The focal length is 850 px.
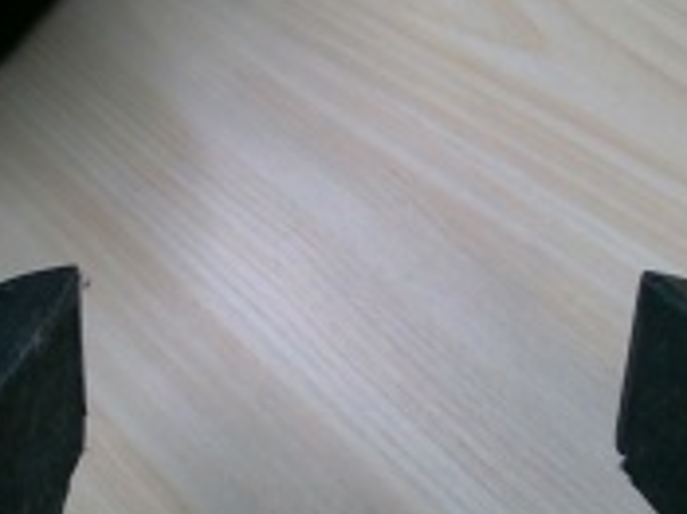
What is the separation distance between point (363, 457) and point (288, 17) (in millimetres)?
112

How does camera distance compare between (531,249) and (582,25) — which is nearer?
(531,249)

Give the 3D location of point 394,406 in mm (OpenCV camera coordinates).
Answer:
(9, 27, 154)

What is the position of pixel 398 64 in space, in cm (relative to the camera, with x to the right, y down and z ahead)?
(1.2, -4.5, 20.0)

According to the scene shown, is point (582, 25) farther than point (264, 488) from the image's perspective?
Yes

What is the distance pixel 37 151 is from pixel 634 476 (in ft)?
0.459

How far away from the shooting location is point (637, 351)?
0.100 metres

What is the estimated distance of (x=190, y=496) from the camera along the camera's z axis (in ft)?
0.472

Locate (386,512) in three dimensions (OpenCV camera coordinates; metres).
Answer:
(0.007, 0.043, 0.144)

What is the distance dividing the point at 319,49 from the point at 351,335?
76 mm

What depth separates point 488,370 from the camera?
0.158 meters

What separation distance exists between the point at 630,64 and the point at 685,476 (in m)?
0.132

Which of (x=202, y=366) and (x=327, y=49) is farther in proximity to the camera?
(x=327, y=49)

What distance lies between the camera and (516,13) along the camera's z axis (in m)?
0.209

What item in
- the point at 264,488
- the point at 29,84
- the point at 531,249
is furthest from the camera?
the point at 29,84

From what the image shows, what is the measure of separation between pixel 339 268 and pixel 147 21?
0.282ft

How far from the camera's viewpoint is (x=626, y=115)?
19.2cm

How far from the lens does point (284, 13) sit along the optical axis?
20.9cm

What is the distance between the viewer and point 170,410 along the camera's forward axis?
0.499 ft

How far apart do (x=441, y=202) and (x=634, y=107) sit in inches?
1.99

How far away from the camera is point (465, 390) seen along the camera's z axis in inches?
6.13

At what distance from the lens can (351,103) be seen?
19.3 centimetres

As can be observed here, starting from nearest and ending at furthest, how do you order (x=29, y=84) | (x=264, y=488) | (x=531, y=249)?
(x=264, y=488), (x=531, y=249), (x=29, y=84)
